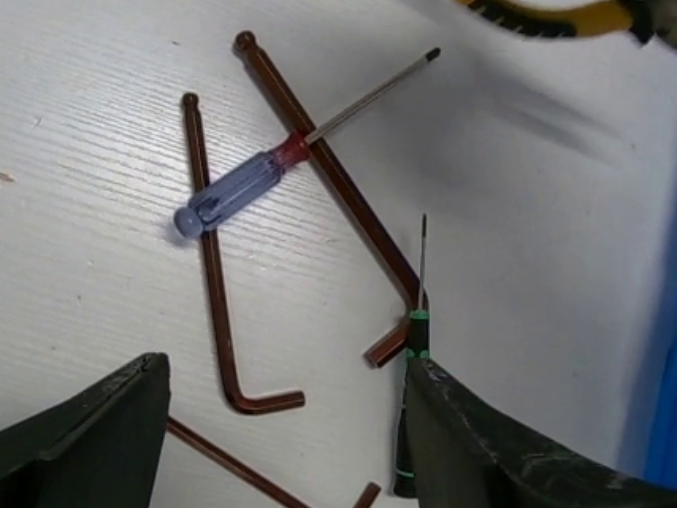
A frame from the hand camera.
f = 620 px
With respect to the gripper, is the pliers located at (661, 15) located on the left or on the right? It's right for the pliers located at (661, 15).
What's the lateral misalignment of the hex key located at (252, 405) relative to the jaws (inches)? Should be 0.9 inches to the left.
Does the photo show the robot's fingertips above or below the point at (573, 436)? The robot's fingertips appear above the point at (573, 436) in the photo.
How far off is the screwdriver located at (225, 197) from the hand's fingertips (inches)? Looks like 6.6 inches.
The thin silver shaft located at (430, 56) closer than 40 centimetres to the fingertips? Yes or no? yes
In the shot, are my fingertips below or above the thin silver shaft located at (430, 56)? In the shot, the fingertips are below the thin silver shaft located at (430, 56).
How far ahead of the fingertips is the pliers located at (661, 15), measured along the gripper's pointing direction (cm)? The pliers located at (661, 15): 15.4 centimetres.
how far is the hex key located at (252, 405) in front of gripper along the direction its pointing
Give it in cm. I'd say 7.3 centimetres.
